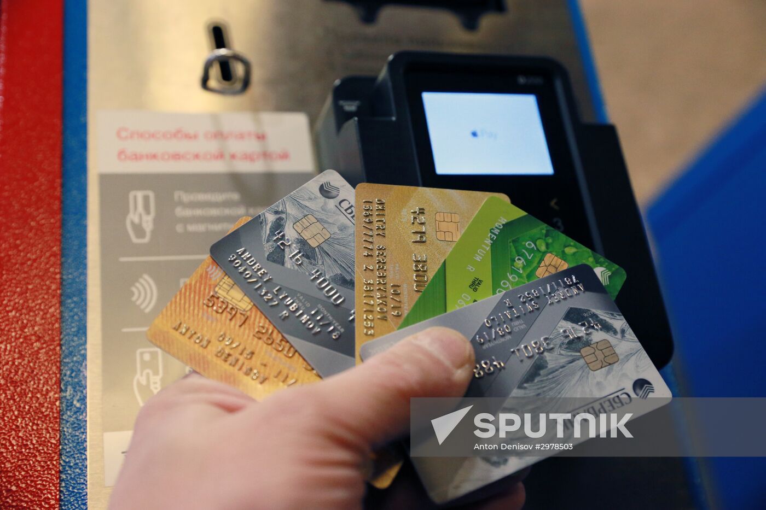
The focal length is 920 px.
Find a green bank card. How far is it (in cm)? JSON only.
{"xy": [505, 261], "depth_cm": 33.7}
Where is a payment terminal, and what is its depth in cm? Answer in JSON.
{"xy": [499, 156], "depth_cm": 38.4}
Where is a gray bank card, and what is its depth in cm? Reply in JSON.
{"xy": [538, 361], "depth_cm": 31.4}
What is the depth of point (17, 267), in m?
0.373
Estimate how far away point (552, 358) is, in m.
0.315
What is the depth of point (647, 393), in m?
0.314
